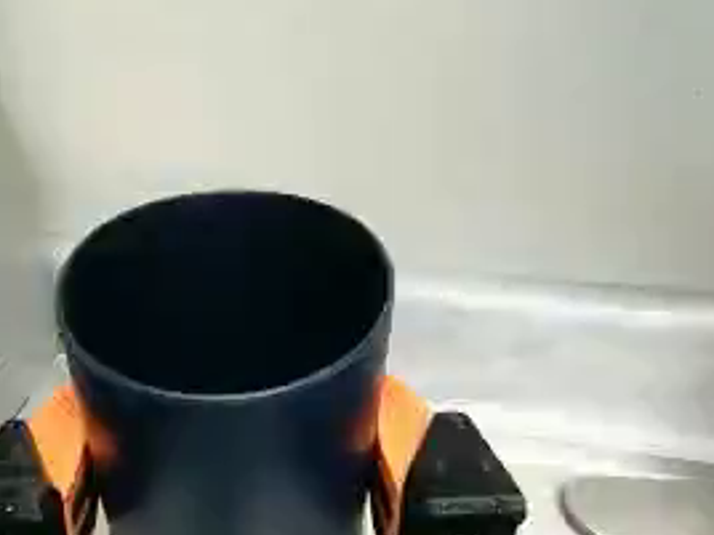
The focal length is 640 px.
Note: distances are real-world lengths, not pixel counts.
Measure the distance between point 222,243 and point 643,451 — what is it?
1.357 ft

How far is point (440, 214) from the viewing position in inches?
17.23

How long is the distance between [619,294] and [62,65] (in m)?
0.394

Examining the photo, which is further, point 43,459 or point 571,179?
point 571,179

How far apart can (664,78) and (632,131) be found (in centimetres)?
3.2

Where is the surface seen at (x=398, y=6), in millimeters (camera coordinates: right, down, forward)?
(21, -148, 377)

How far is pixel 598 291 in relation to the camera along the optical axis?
45.6 centimetres

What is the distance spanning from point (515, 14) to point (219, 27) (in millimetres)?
168

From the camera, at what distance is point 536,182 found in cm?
42.5

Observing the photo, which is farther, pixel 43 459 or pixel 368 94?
pixel 368 94

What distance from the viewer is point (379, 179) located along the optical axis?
42.8cm

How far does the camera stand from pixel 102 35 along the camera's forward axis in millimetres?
383

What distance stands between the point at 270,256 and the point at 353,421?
0.043 meters

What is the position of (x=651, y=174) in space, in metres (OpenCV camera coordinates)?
(0.169, -0.055, 0.421)

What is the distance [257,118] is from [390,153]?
88 mm

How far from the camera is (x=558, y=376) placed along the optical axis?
1.524 ft

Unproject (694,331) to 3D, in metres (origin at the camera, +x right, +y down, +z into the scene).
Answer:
(0.207, 0.041, 0.452)

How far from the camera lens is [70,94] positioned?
1.315ft

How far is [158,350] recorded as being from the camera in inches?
5.49

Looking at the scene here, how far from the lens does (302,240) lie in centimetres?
13.5
